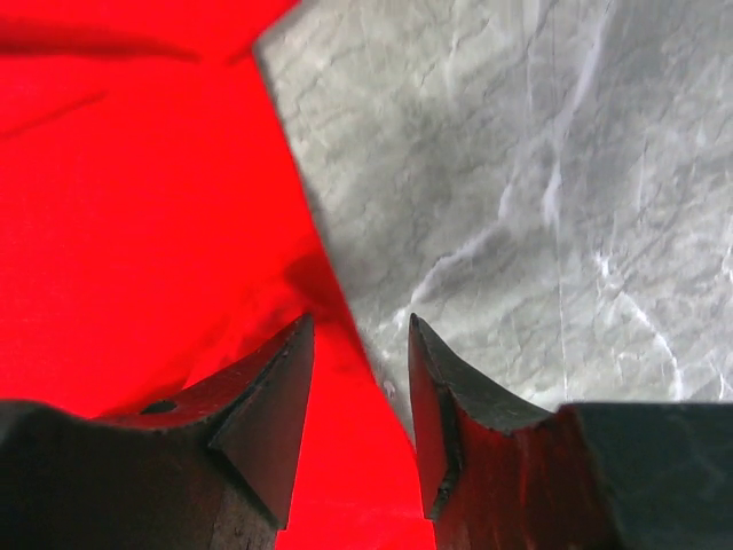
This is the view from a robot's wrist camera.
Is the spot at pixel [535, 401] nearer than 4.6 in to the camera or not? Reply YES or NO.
NO.

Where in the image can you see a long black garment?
I don't see the long black garment anywhere in the frame.

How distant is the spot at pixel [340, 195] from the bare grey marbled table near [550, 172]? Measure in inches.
2.7 in.

